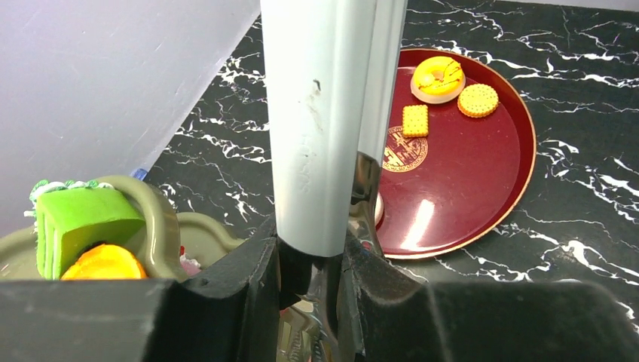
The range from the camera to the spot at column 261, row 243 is 107 mm.
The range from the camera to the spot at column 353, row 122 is 82 mm.
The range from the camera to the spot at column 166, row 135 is 587 mm.
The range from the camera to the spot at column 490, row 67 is 447 mm.
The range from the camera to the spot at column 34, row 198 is 169 mm.
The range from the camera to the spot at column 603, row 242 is 327 mm.
